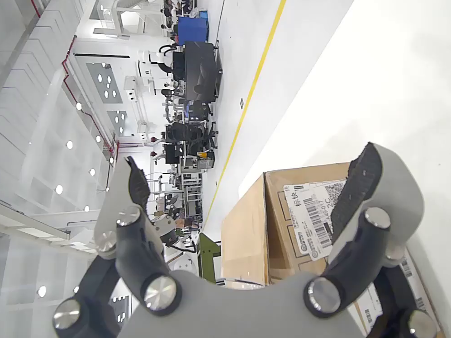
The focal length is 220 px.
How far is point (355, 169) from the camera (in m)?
0.096
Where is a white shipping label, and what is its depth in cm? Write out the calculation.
Location: (312, 214)
Edge pixels: (313, 182), (320, 259)
Apparent size = sqrt((320 - 313)^2 + (259 - 182)^2) = 77 px
Actual size: about 8.5 cm
Depth = focal length * actual size / apparent size = 220 * 8.5 / 77 = 24.3 cm
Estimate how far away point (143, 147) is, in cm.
714.1
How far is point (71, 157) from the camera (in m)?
5.570
